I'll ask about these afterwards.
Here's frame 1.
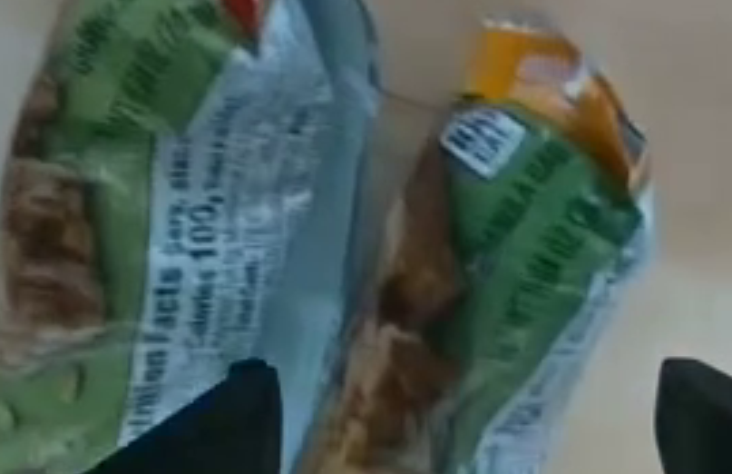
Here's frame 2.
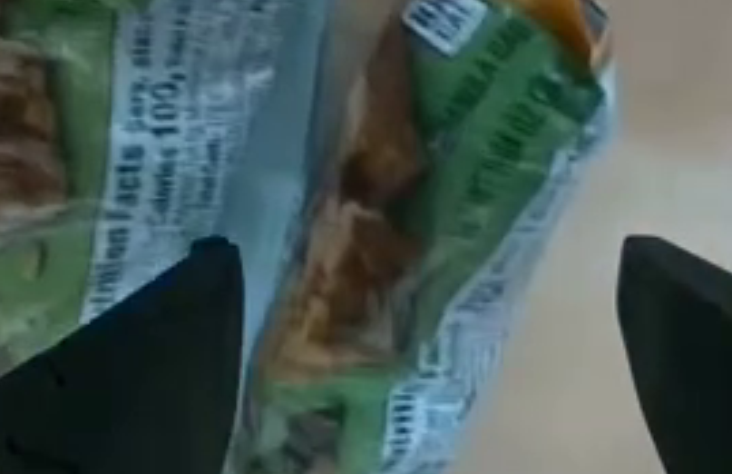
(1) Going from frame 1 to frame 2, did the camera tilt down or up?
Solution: down
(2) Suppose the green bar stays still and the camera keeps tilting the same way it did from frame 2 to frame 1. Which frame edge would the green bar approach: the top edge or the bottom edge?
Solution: the bottom edge
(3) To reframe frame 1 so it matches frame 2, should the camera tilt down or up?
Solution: down
